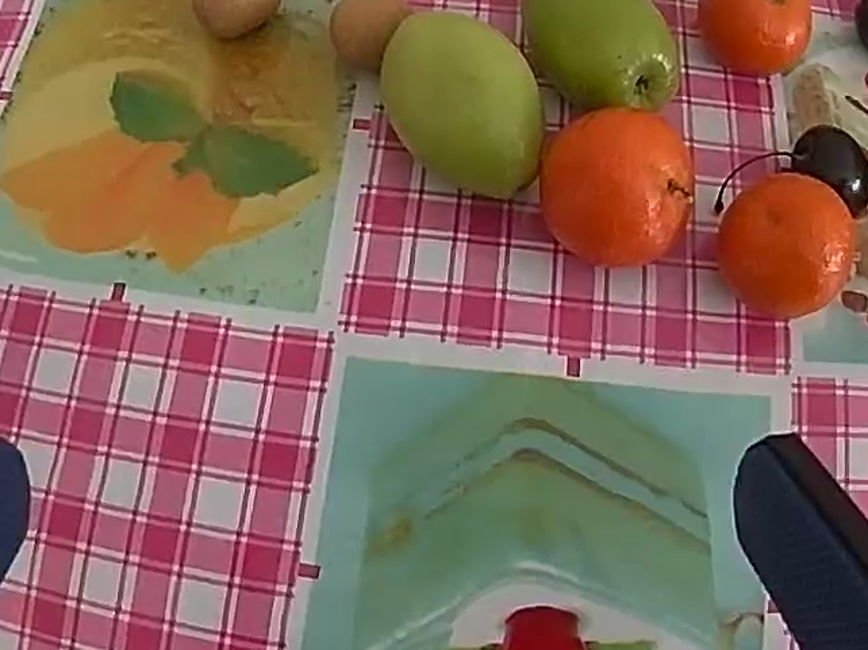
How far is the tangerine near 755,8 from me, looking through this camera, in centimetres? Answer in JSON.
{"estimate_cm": 22.0}
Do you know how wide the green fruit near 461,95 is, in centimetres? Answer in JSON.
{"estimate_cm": 4.2}
